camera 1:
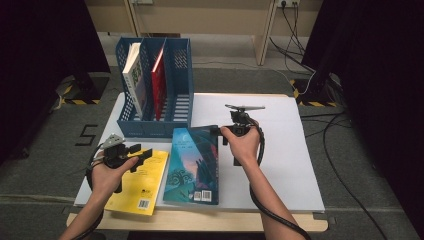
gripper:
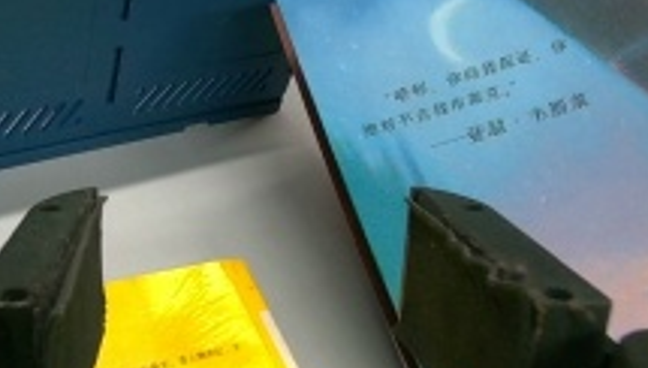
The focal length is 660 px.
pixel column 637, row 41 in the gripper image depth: 218 mm
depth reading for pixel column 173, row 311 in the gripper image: 188 mm
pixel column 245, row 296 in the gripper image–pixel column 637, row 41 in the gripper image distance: 142 mm
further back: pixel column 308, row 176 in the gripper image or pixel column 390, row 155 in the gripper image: Pixel column 308, row 176 in the gripper image
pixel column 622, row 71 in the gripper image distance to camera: 216 mm
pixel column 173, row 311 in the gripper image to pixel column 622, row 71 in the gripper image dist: 153 mm
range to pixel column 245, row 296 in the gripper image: 202 mm
